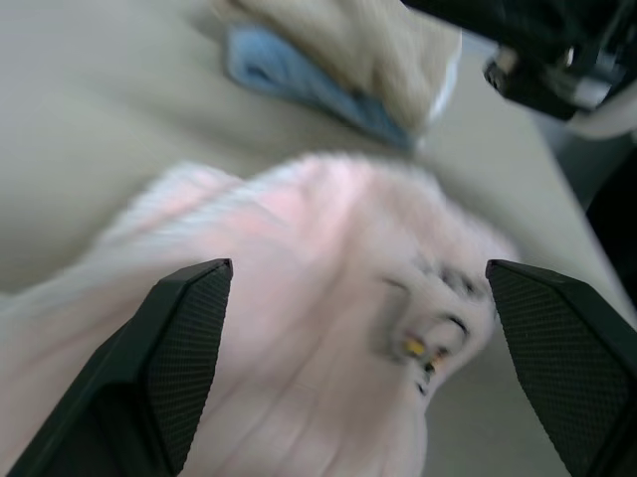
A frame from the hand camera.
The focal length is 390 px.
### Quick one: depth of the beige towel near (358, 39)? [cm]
26.8 centimeters

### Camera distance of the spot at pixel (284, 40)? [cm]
27.6 centimeters

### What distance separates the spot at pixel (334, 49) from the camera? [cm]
27.0 centimeters

